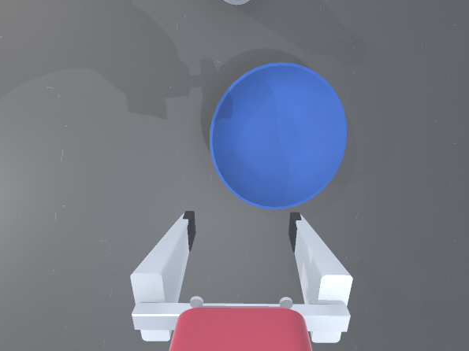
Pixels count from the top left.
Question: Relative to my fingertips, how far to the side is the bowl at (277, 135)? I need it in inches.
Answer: 1.7in to the right

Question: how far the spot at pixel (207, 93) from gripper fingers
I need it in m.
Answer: ~0.173m

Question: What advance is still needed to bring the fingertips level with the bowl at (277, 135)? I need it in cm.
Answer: ~16.4cm

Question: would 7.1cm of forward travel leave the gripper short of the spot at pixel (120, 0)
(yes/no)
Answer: Yes

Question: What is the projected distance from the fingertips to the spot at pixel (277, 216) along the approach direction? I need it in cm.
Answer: ~14.9cm

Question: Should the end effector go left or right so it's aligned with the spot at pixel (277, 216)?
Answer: Right

